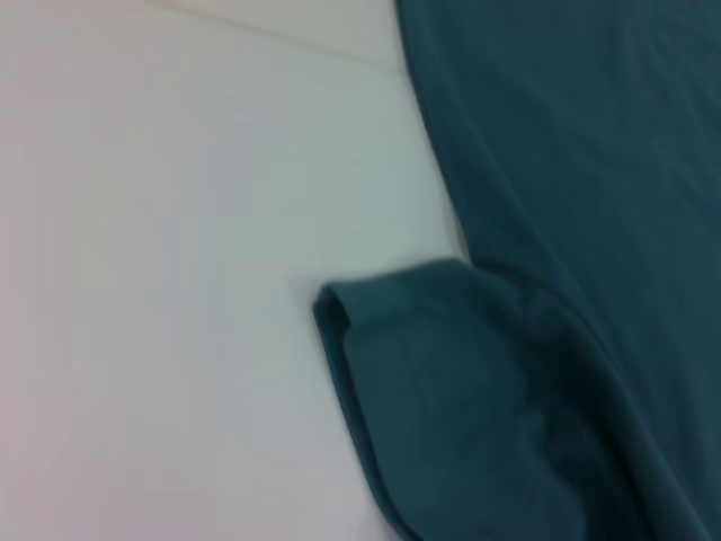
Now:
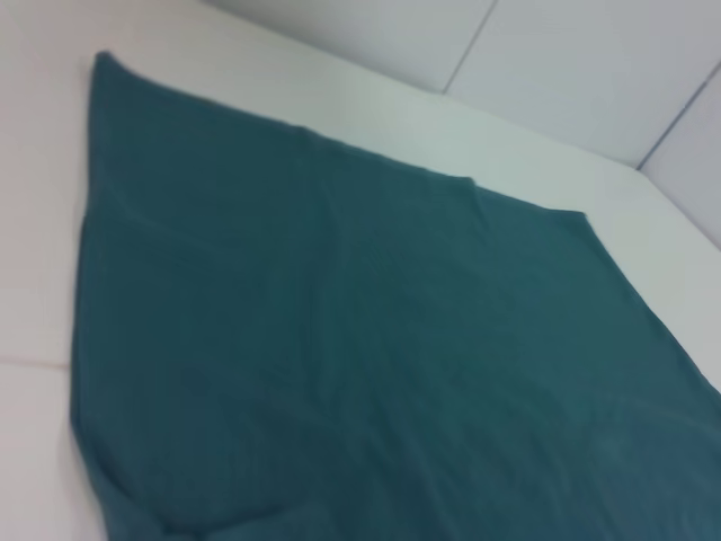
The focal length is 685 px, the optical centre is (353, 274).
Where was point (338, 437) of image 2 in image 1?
[648, 176]
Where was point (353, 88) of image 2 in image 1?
out of view
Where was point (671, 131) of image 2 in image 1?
out of view
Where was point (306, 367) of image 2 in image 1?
[613, 108]
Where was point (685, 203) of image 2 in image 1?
out of view
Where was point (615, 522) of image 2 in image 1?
out of view
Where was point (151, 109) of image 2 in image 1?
out of view
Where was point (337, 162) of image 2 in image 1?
out of view
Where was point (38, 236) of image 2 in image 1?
out of view
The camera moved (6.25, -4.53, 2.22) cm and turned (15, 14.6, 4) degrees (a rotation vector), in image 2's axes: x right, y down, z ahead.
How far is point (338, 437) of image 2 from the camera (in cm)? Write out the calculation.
Match in image 1: (648, 176)
Lens distortion: small
With the camera's turn undone = (648, 176) rotated by (-15, -14.6, -4) degrees = (455, 345)
Parallax in x = 455 - 338 = 117 px
Pixels from centre = 455 - 353 = 102 px
Depth = (focal length * move right - pixels from centre * move ahead) / parallax = (685 * 6.25 - 102 * 2.22) / 117 = (4281.25 - 226.44) / 117 = 4054.81 / 117 = 34.7 cm
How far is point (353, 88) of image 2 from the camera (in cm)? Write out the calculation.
Match in image 1: out of view, so can't triangulate
Estimated depth ≈ 80.6 cm
